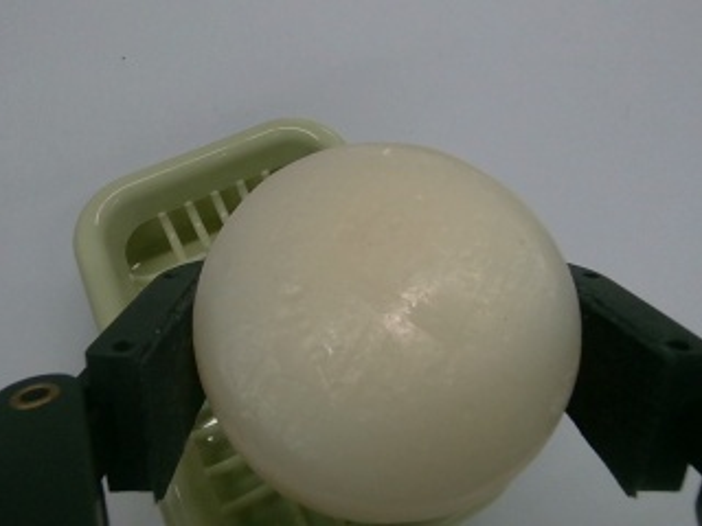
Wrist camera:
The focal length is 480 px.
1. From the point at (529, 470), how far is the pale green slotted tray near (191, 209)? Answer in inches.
5.0 inches
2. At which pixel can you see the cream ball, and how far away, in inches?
(387, 329), 2.6 inches
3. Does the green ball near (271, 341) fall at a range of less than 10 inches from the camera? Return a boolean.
No green ball in this image
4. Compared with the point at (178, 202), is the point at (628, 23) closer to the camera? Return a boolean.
False
